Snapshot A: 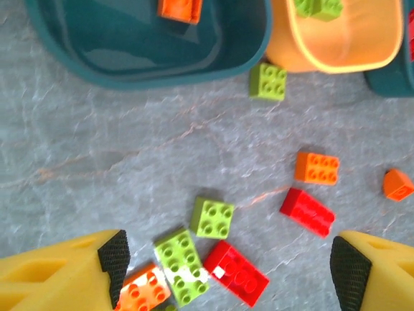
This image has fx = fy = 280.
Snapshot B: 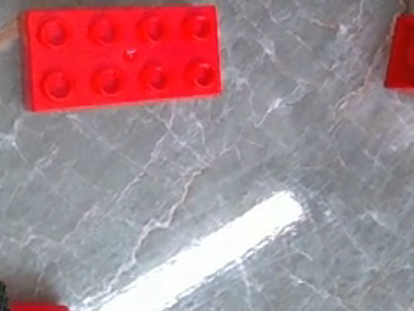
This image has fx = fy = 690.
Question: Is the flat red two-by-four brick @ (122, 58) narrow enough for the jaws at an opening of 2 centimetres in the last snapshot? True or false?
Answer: false

